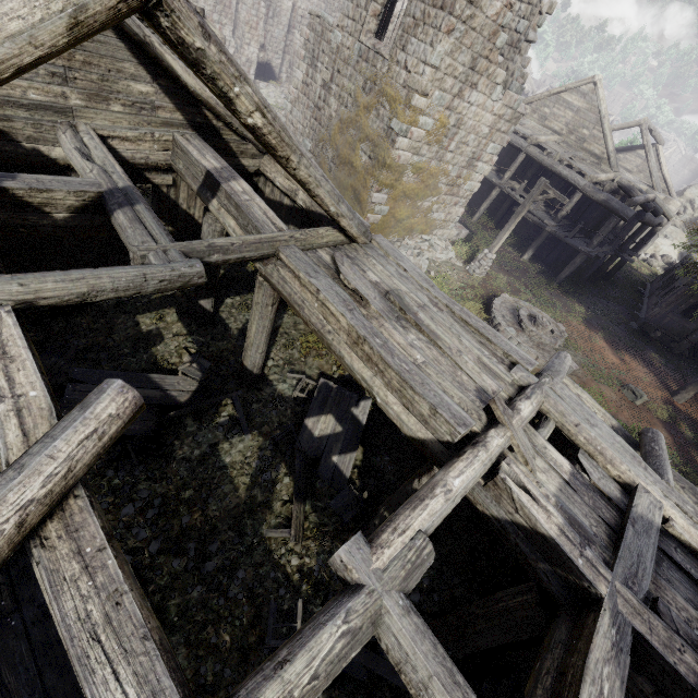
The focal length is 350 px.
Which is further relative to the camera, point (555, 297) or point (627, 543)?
point (555, 297)

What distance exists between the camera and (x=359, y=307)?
5949 millimetres

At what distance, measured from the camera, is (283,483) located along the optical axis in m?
7.89

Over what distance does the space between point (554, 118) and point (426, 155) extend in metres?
13.8

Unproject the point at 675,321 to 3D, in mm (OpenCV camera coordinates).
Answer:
(17505, -1490, 18703)

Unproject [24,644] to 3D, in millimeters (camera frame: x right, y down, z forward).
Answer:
(-3813, 3467, 4102)

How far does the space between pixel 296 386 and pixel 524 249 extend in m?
19.6

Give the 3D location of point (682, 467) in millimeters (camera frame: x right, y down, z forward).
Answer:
(11143, 3957, 11672)

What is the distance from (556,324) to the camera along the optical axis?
605 inches

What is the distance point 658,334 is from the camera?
19.0 m

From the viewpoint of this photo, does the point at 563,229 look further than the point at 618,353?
Yes

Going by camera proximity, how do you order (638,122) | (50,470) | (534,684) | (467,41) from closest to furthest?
1. (50,470)
2. (534,684)
3. (467,41)
4. (638,122)

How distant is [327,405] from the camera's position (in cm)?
870

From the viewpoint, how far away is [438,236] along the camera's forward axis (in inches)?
703

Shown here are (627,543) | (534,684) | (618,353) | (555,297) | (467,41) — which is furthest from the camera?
(555,297)

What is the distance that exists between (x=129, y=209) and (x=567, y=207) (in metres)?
21.5

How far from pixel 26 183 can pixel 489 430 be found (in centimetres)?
744

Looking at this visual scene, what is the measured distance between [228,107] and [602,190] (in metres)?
23.0

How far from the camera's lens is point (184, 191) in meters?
9.20

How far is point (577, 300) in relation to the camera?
1970cm

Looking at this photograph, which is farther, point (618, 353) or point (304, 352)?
point (618, 353)

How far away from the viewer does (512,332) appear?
13.3 m

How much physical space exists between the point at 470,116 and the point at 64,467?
623 inches
